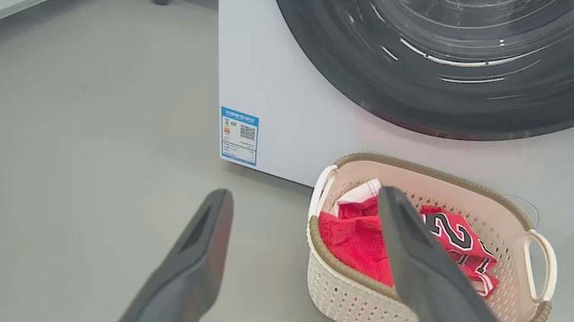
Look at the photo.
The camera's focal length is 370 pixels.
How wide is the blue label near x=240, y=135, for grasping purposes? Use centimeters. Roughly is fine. 7
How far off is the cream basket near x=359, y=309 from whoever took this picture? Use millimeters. 459
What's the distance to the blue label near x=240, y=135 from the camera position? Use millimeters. 624
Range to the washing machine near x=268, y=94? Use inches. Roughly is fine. 22
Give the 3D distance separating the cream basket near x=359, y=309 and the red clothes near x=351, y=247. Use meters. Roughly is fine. 0.08
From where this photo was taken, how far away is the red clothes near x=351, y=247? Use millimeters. 491
